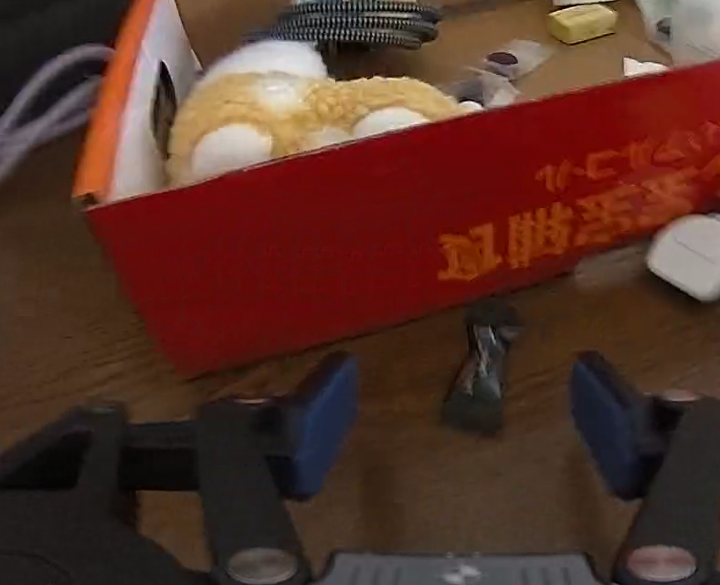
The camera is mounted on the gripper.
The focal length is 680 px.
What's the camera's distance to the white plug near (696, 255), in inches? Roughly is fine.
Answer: About 7 in
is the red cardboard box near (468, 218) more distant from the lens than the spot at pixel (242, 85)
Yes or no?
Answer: No
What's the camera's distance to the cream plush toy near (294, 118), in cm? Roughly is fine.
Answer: About 20 cm
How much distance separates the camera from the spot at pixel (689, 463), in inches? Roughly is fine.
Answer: About 3 in
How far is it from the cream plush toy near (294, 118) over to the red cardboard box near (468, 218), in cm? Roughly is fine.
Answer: About 6 cm
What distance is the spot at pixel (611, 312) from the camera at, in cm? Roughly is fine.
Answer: About 19 cm
